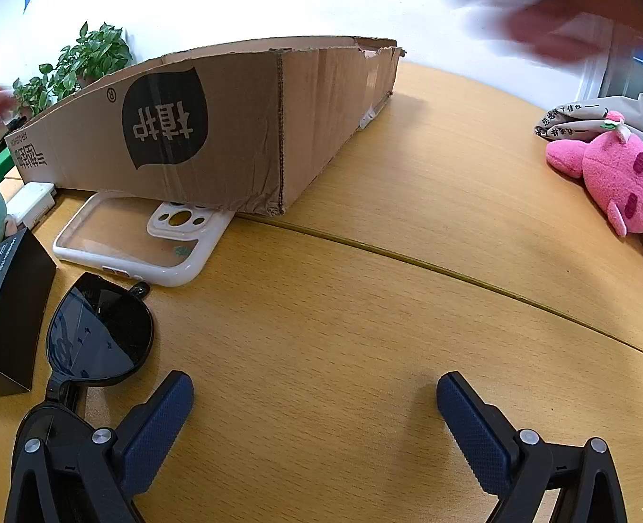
Q1. does the camera sit more than 3 cm from the point at (143, 422)
(yes/no)
A1. Yes

Q2. how far between the point at (415, 196) and the point at (143, 422)
Answer in cm. Just the number.
A2. 20.5

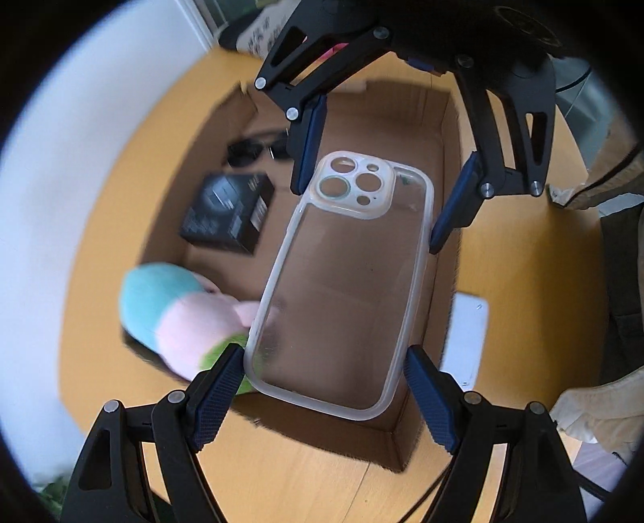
Q3. does the camera sit more than 22 cm from the point at (167, 144)
(yes/no)
A3. Yes

Q4. how far between the point at (235, 447) and the point at (517, 225)
Answer in cm. Just the number.
A4. 50.4

